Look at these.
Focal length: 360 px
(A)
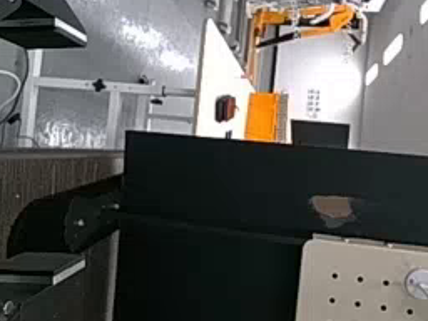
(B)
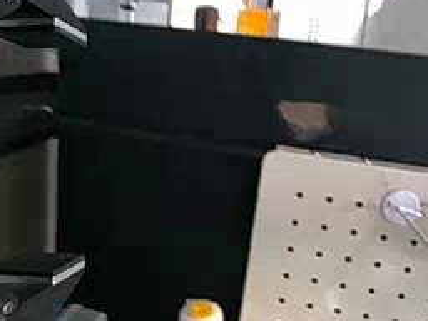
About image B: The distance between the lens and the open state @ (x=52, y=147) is 46.6cm.
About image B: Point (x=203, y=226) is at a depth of 42.7cm.
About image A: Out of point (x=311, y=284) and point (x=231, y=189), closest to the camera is point (x=311, y=284).
